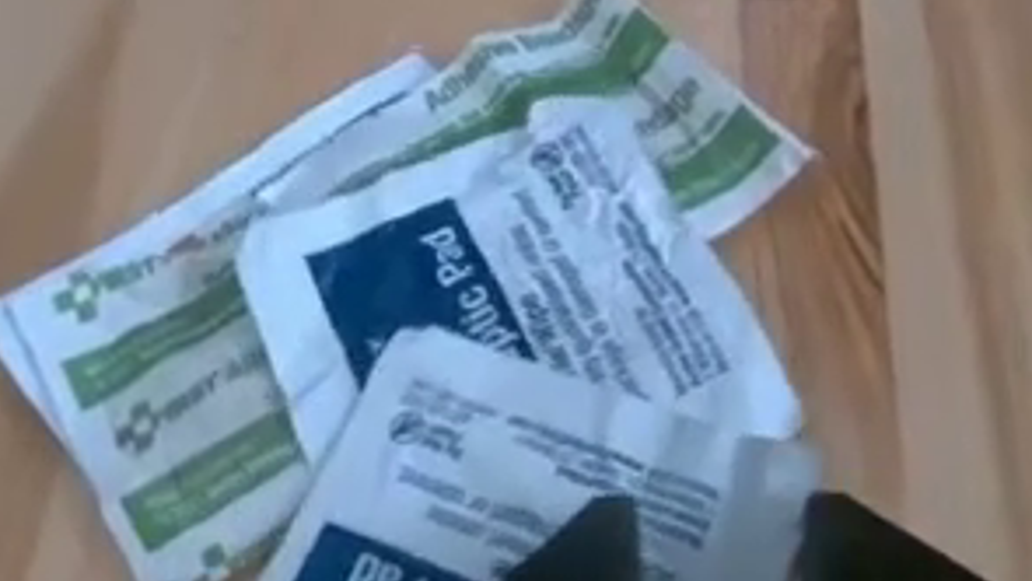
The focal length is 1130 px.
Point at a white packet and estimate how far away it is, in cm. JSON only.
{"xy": [522, 250], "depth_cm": 12.7}
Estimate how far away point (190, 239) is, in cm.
13.3
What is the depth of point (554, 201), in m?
0.13
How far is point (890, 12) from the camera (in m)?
0.14
